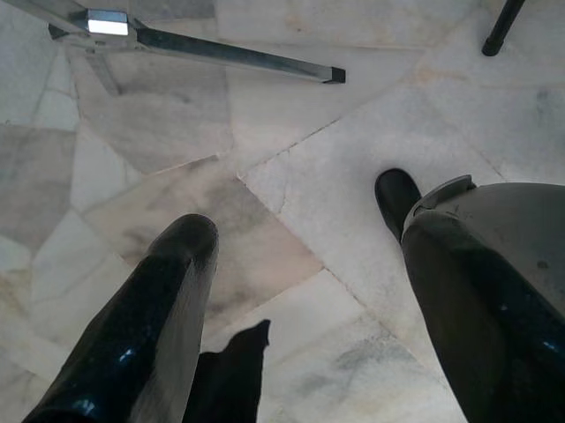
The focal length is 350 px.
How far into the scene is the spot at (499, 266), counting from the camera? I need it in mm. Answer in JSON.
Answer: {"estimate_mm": 67}
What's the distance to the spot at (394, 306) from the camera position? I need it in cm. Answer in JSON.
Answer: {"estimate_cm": 63.4}
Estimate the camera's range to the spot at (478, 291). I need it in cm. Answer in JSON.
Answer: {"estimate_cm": 6.6}
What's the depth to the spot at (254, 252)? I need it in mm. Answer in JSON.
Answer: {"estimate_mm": 664}
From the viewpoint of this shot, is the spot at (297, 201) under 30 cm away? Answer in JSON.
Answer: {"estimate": false}
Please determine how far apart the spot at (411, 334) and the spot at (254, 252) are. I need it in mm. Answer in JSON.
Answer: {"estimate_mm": 320}
